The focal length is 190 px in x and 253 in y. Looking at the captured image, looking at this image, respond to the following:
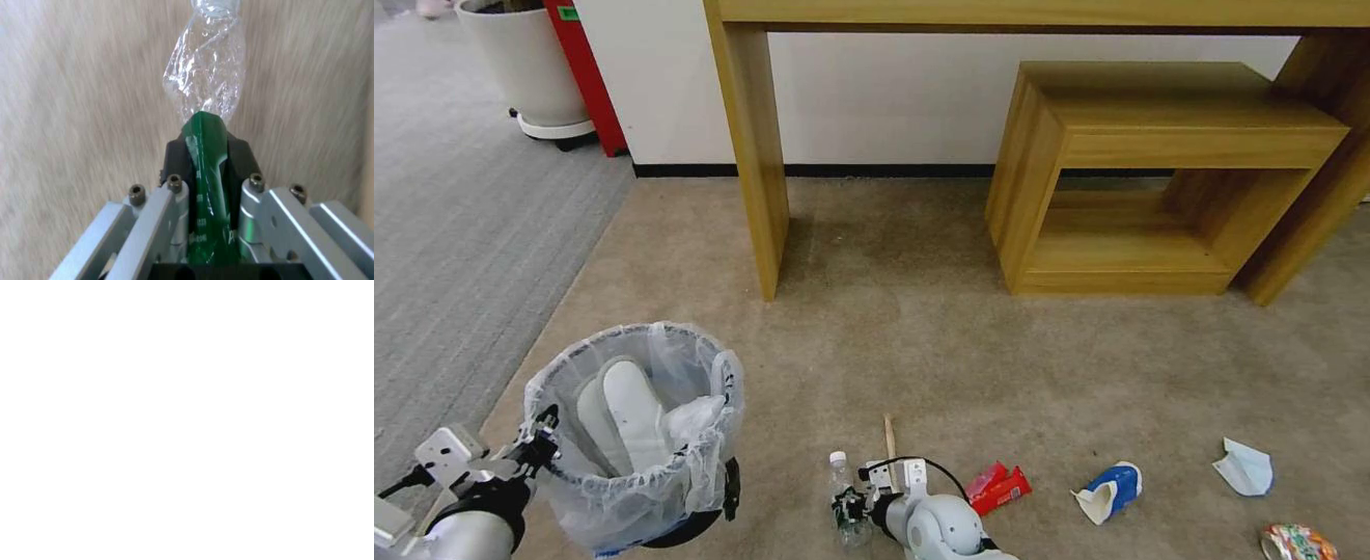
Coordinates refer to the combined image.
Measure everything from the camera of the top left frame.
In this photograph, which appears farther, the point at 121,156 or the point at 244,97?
the point at 121,156

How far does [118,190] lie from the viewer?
0.602ft

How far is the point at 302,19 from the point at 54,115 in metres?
0.294

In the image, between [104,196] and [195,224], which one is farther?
[104,196]

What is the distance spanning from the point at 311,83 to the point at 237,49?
0.052 meters

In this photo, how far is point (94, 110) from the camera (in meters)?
0.219

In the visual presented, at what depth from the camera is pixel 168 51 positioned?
0.181 m

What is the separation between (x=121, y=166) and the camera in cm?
18.6

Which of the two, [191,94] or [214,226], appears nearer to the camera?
[214,226]

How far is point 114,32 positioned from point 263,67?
17.6cm

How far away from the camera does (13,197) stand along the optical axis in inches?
10.72

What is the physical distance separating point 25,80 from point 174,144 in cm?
34.4

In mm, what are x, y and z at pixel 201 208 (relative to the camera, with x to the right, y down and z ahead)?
(7, 24, 88)

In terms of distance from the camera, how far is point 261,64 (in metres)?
0.138

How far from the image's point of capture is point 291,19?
133mm

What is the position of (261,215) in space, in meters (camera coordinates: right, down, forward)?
(0.031, 0.023, 0.077)

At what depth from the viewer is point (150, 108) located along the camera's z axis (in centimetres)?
18.0
